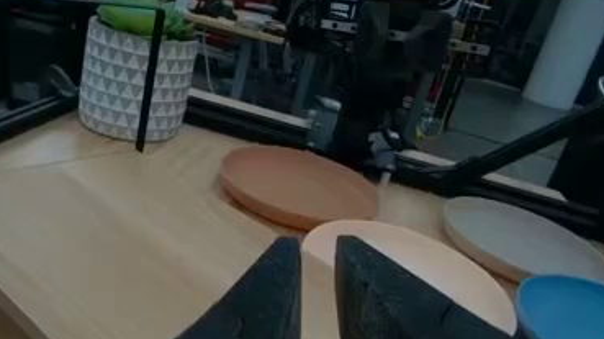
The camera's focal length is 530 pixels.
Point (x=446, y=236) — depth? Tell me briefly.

Looks like 24.4 inches.

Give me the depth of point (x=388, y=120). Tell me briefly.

Around 29.8 inches.

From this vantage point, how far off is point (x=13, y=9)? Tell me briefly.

111.5 inches.

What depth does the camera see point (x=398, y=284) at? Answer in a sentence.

It's roughly 3.2 inches from the lens.

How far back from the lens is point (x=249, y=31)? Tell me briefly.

Around 112.2 inches.

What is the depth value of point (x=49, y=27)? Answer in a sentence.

The camera is 110.0 inches from point (x=49, y=27).

